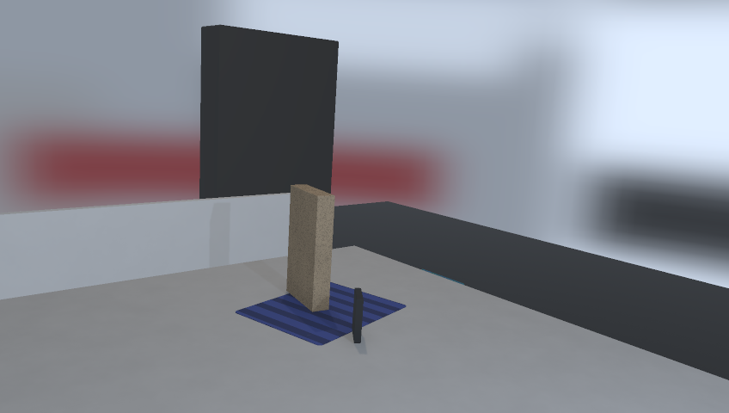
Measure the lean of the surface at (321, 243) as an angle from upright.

0 degrees.

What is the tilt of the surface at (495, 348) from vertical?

90 degrees.

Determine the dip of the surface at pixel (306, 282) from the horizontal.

90 degrees.

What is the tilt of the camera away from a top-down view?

79 degrees.

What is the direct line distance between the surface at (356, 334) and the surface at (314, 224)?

21.7 centimeters.

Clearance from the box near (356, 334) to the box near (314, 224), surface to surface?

9.7 centimeters.

